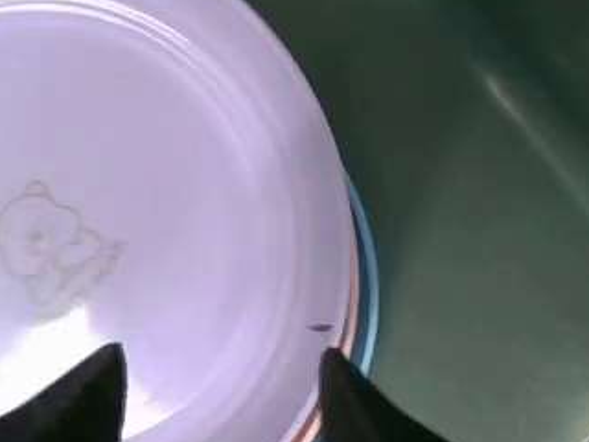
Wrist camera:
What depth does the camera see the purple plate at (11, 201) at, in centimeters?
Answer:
24.9cm
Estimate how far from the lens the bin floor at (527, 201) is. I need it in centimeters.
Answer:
28.7cm
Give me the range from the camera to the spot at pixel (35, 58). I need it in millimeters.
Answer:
229mm
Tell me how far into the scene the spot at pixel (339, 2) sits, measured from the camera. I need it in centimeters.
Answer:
28.4cm
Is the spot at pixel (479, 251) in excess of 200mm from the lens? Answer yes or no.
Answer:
yes
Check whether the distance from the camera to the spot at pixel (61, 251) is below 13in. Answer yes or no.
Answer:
yes
